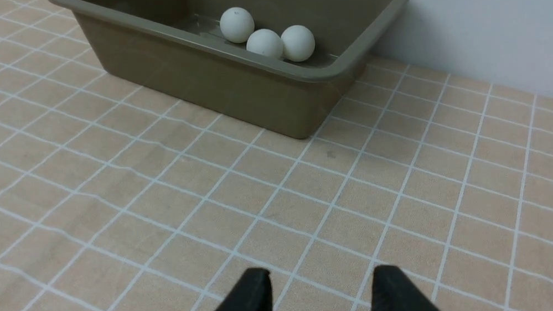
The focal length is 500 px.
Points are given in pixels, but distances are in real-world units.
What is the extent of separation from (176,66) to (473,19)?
1.057 feet

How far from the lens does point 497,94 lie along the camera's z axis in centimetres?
56.0

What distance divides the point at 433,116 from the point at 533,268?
7.91 inches

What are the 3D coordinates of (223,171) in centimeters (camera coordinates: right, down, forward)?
(-4.6, 1.4, 44.5)

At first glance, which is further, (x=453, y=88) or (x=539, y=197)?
(x=453, y=88)

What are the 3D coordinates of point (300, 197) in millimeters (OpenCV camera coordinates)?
(20, 36, 421)

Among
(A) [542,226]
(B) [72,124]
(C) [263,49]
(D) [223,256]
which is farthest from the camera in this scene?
(C) [263,49]

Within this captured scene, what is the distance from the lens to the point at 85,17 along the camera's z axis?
0.494 metres

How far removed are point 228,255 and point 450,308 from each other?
162mm

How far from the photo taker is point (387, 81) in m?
0.574

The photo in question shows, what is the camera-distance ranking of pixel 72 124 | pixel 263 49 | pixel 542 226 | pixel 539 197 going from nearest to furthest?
1. pixel 542 226
2. pixel 539 197
3. pixel 72 124
4. pixel 263 49

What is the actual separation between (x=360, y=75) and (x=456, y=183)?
0.189 m

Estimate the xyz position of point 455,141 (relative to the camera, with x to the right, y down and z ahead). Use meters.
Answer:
(0.177, -0.014, 0.489)

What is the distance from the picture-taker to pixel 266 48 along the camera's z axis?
550 mm

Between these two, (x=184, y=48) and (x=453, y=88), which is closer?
(x=184, y=48)

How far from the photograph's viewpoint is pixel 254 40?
554 mm

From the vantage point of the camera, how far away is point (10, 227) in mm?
389

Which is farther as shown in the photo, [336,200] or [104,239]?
[336,200]

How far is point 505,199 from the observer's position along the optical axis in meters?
0.425

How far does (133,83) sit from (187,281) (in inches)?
10.74

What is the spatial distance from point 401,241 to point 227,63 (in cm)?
21.2

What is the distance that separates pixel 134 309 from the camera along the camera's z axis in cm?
33.5

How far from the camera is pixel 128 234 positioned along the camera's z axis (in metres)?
0.385
